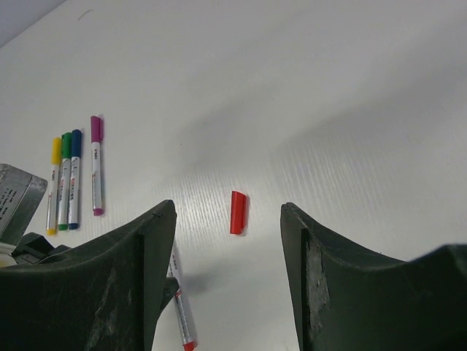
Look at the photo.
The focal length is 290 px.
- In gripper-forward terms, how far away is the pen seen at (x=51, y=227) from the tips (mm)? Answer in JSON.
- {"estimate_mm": 104}
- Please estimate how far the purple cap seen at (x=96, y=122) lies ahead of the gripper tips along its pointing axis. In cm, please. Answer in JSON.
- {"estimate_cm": 22.2}
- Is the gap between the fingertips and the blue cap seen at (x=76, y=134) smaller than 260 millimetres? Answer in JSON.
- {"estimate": false}
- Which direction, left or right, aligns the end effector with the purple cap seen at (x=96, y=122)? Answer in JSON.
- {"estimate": "left"}
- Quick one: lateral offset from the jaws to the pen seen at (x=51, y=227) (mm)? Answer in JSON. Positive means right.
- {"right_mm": -249}
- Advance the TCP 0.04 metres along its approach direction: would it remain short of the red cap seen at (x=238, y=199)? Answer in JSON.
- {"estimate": true}
